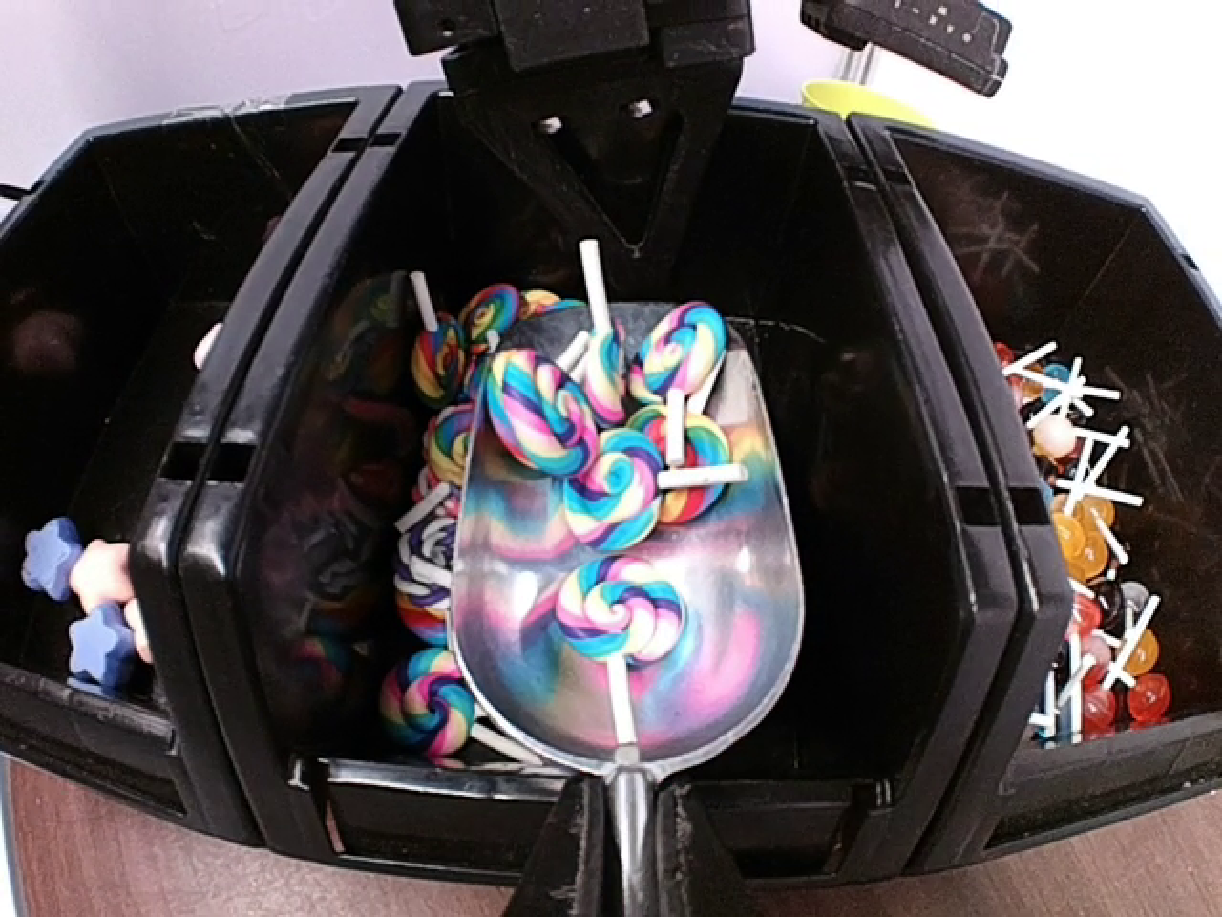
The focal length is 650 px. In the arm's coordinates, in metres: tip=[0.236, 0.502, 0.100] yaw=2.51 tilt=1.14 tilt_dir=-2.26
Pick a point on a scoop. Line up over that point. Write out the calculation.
Scoop: pixel (732, 558)
Where the gripper would land: (631, 801)
Gap right in the picture ≈ 0.016 m
Gap up in the picture ≈ 0.039 m
Picture right, in the arm's axes = (cos(yaw), sin(yaw)) = (cos(2.51), sin(2.51)) = (-0.807, 0.590)
Picture up, in the arm's axes = (-sin(yaw), cos(yaw)) = (-0.590, -0.807)
Move = gap right · picture right + gap up · picture up = 0.016 · (-0.807, 0.590) + 0.039 · (-0.590, -0.807) = (-0.036, -0.022) m
Goal = tip + move = (0.236, 0.502) + (-0.036, -0.022) = (0.200, 0.480) m
Length of the move = √((-0.036)² + (-0.022)²) = 0.042 m
Already lined up (within 0.02 m)? 0.042 ≥ 0.02, so no
